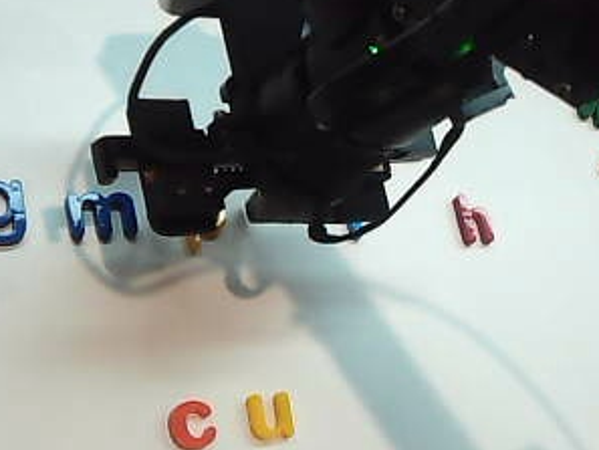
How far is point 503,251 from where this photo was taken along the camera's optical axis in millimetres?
564

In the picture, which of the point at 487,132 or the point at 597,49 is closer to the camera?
the point at 597,49

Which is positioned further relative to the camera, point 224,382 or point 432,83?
point 224,382

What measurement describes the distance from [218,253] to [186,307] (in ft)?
0.120

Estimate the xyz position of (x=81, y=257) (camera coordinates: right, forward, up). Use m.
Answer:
(-0.107, 0.452, -0.016)

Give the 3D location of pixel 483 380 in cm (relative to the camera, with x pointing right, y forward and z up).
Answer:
(10.5, 51.8, -8.9)

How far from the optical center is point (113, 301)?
45.0 cm

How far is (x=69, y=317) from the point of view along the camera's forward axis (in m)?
0.437

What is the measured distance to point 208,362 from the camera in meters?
0.456

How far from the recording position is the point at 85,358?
43.2 centimetres

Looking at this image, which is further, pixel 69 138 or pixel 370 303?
pixel 370 303

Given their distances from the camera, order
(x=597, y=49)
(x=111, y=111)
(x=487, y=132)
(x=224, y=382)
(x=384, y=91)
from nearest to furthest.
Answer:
(x=597, y=49) < (x=384, y=91) < (x=224, y=382) < (x=111, y=111) < (x=487, y=132)

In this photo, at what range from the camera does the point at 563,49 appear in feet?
0.817

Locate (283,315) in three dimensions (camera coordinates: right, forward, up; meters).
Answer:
(-0.009, 0.484, -0.048)

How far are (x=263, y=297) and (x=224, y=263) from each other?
27mm

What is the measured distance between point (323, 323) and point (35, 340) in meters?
0.151

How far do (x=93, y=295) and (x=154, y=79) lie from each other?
133 millimetres

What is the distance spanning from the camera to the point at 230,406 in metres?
0.451

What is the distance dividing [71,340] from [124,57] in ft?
0.540

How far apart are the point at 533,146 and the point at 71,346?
0.337m

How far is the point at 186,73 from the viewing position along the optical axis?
52.2 cm

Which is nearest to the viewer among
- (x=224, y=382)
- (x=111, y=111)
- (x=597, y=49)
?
(x=597, y=49)

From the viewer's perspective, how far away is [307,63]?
1.117 ft
